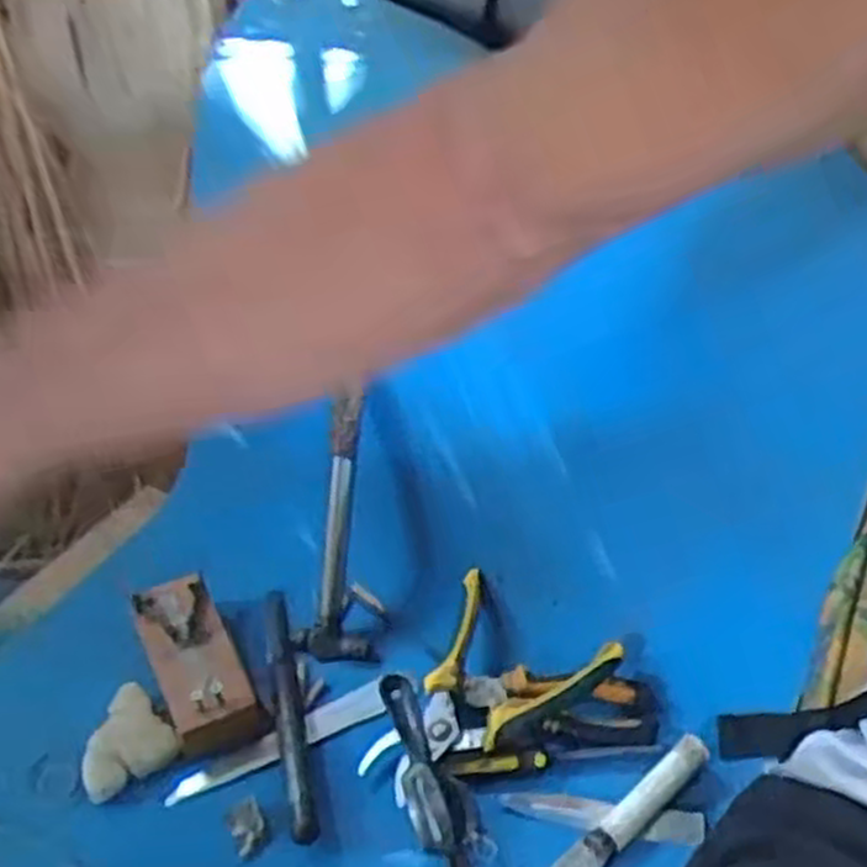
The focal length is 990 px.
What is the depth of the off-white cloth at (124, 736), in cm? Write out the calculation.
Edges: (80, 784), (174, 728)
True size ≈ 7.2 cm
Size in the image = √((174 - 80)² + (784 - 728)²) = 109 px
Depth = focal length × true size / size in the image = 990 × 7.2 / 109 = 65.4 cm
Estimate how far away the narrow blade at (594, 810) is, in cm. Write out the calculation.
Edges: (503, 802), (706, 830)
True size ≈ 13.8 cm
Size in the image = √((706 - 503)² + (830 - 802)²) = 205 px
Depth = focal length × true size / size in the image = 990 × 13.8 / 205 = 66.6 cm
